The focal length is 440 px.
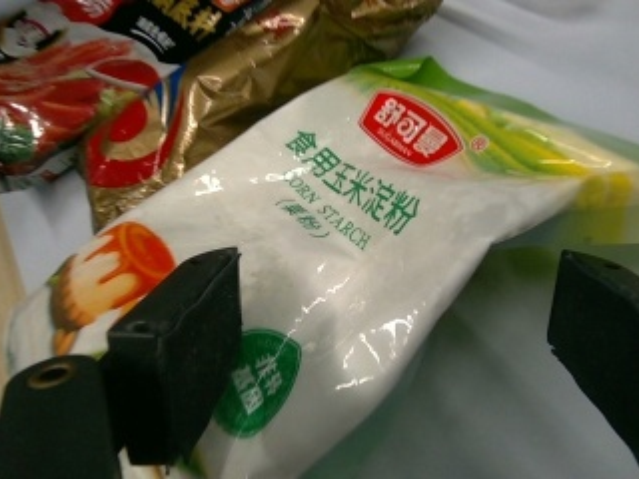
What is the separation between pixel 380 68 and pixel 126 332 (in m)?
0.14

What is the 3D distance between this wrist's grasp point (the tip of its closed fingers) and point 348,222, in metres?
0.02

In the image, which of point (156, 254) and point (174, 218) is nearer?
point (156, 254)

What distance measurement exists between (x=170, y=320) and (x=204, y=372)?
1.4 cm

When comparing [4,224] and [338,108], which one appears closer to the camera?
[338,108]

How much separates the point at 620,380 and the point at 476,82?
5.98 inches

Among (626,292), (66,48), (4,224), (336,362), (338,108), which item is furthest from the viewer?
(66,48)

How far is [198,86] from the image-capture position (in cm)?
17.1

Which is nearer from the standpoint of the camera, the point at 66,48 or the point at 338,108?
the point at 338,108

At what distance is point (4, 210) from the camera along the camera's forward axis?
0.23 metres

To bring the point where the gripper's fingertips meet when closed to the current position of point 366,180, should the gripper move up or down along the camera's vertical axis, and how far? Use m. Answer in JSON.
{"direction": "up", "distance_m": 0.024}

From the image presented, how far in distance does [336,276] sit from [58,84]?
0.18 metres

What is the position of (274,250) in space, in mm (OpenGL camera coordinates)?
(-11, -3, -114)

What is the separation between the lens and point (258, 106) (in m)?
0.17

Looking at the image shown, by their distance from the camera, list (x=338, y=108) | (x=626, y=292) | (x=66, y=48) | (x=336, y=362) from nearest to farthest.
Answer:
(x=626, y=292) < (x=336, y=362) < (x=338, y=108) < (x=66, y=48)

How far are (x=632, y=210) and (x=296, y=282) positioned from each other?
3.63 inches

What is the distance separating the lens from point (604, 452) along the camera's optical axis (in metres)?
0.10

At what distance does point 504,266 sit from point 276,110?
0.317ft

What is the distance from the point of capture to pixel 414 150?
13.5cm

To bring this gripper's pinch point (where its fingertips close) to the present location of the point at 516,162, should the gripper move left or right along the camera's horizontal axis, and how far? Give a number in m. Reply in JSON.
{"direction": "right", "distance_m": 0.039}

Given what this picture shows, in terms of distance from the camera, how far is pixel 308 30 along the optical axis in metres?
0.17

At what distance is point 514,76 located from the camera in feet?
0.60

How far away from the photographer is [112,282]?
0.12 m

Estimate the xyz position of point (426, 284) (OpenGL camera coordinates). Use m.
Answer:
(0.026, -0.011, -0.104)

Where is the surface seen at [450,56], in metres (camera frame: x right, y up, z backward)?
(0.062, 0.087, -0.202)

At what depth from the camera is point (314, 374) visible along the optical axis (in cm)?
10.3

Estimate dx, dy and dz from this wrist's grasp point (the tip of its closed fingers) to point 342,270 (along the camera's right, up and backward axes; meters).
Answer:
(-0.011, -0.002, -0.005)
